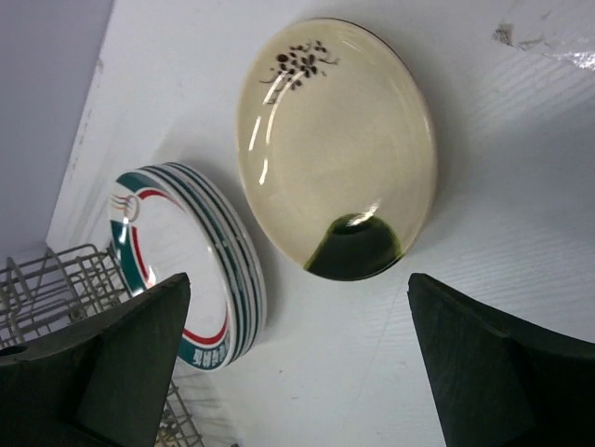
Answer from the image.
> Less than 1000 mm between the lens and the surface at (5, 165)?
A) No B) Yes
B
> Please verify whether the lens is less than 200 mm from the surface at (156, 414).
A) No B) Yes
B
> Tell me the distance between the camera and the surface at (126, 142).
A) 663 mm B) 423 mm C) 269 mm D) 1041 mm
B
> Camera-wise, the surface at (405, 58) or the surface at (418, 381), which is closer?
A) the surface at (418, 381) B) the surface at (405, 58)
B
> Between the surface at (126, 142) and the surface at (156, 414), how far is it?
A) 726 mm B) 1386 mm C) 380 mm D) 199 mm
C
